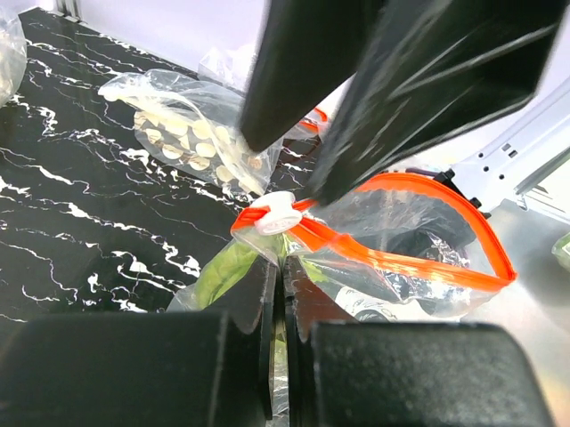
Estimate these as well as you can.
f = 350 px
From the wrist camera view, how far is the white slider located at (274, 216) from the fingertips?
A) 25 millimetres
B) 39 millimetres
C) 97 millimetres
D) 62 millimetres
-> B
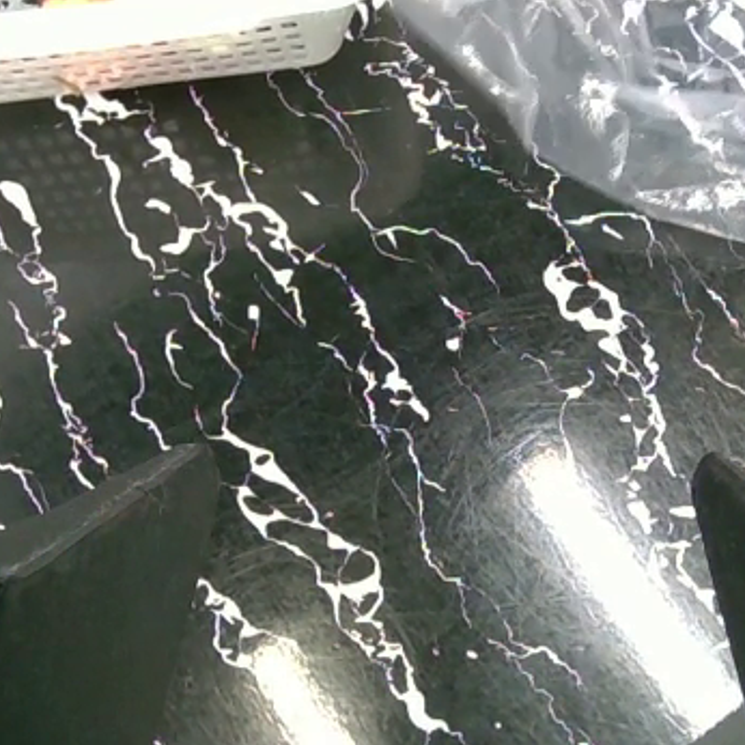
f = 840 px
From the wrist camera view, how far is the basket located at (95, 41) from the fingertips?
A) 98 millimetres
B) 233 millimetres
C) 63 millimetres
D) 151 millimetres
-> B
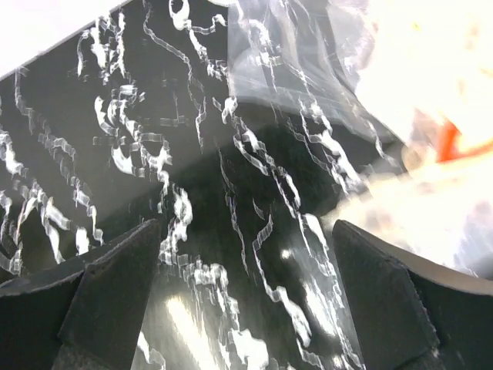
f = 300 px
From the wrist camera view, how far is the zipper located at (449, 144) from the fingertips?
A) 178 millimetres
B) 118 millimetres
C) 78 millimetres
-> A
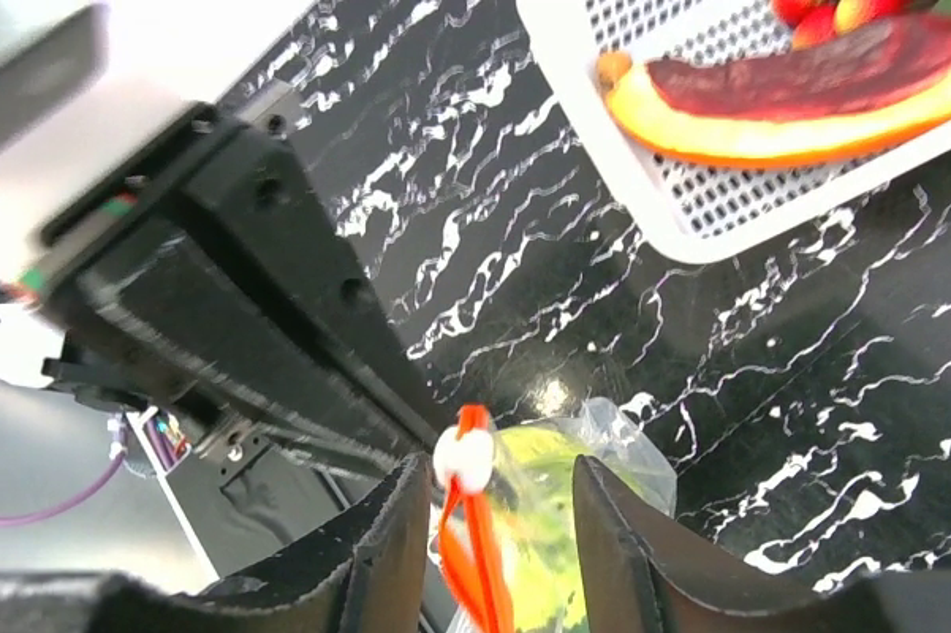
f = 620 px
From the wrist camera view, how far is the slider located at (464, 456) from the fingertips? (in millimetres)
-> 17 millimetres
